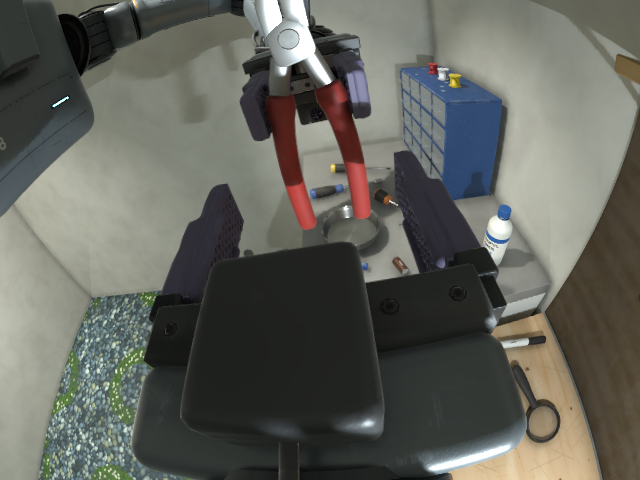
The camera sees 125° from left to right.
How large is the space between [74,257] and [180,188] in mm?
1203

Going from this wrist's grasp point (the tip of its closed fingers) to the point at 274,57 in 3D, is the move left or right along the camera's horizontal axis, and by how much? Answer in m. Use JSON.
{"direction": "left", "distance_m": 0.020}

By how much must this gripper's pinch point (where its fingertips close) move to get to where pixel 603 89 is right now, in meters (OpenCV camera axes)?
(0.459, -0.214, 0.112)

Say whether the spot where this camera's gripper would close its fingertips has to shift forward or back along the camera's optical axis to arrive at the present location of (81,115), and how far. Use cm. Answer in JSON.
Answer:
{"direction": "forward", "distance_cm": 15.2}

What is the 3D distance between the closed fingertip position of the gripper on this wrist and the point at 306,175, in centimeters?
88.3

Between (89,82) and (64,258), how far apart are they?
1.43 metres

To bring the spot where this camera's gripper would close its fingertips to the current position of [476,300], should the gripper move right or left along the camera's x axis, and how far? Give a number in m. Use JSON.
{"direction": "right", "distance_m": 0.042}

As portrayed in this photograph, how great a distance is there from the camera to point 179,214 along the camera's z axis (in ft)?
4.66

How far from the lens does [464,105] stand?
58.6 cm

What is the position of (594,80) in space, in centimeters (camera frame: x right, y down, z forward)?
(45.4, -26.4, 28.0)

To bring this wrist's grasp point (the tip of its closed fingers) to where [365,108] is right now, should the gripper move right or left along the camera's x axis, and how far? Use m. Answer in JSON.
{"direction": "right", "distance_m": 0.029}

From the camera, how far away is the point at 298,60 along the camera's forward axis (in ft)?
0.44

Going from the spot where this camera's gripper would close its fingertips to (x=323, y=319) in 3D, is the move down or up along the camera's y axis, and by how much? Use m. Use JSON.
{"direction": "down", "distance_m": 0.040}

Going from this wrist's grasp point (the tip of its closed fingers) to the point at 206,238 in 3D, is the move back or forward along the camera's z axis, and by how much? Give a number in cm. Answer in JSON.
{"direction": "back", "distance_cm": 3.7}

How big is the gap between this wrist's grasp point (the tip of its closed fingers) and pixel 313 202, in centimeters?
74.1

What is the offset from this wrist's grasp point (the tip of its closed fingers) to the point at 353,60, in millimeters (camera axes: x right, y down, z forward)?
(24, -82, 0)

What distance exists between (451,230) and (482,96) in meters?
0.70

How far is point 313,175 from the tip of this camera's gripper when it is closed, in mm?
873

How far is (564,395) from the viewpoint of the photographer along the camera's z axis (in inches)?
15.99

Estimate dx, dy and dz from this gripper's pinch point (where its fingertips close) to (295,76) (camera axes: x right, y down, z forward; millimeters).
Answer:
(-16, -103, 54)
